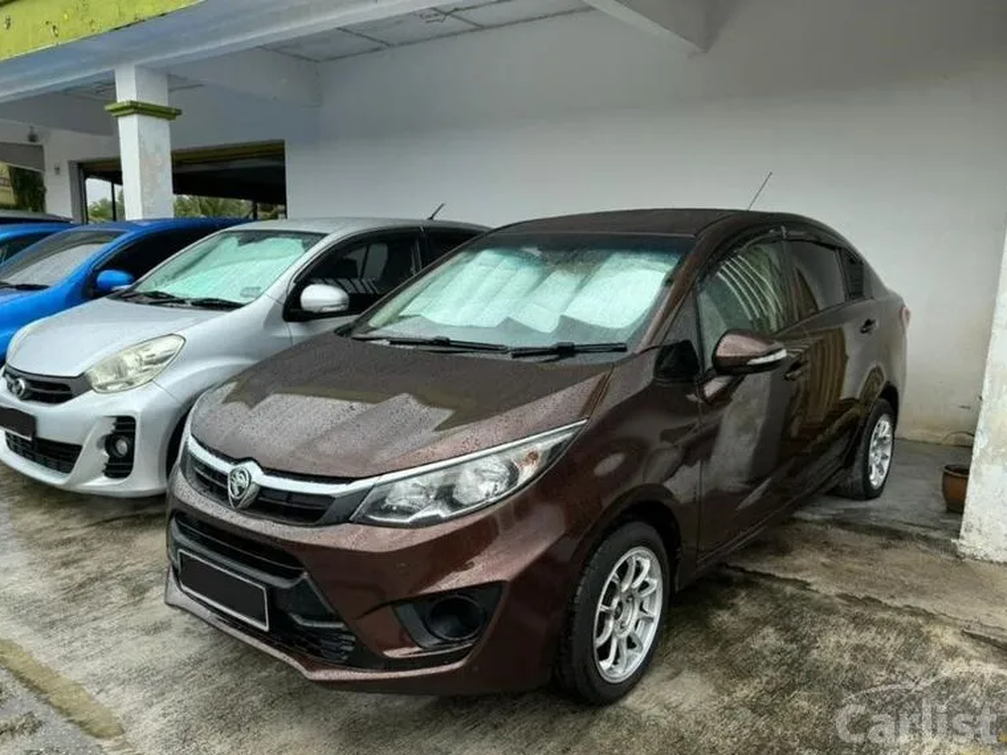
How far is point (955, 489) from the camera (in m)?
4.621
